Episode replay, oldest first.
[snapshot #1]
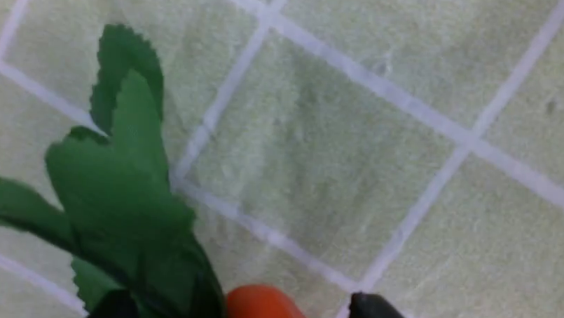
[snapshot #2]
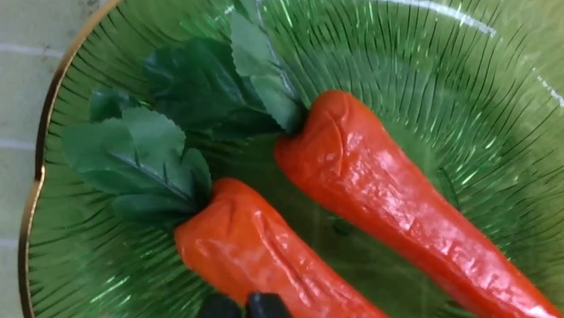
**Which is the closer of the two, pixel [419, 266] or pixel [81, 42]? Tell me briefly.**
It looks like pixel [81, 42] is nearer.

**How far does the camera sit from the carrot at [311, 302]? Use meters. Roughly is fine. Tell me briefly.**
It's roughly 0.22 m from the lens.

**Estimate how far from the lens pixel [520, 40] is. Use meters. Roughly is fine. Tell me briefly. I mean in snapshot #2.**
It's roughly 0.27 m from the lens.

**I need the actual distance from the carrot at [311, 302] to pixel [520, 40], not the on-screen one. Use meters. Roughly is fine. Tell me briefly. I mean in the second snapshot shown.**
That's roughly 0.14 m.

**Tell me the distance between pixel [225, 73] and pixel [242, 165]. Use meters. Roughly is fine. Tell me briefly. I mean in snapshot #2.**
About 0.04 m.

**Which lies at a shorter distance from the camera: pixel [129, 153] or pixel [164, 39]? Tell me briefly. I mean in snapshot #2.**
Looks like pixel [129, 153].

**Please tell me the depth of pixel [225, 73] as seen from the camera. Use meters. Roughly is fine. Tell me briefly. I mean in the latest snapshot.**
Pixel [225, 73] sits about 0.24 m away.

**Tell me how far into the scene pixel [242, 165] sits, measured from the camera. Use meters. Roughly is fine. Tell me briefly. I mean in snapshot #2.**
The depth is 0.26 m.

